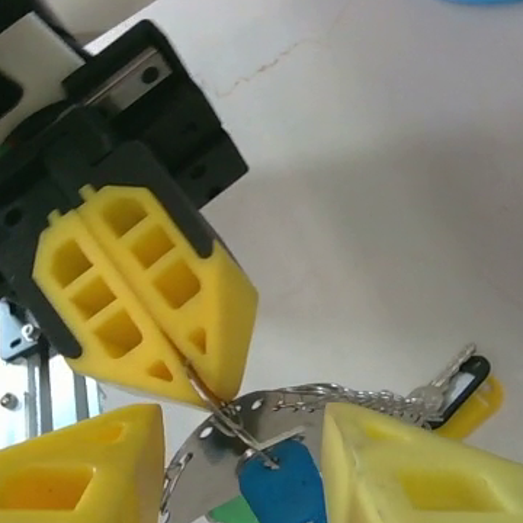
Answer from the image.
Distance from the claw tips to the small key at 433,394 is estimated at 218 mm.
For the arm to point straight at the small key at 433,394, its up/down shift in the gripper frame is 129 mm down.
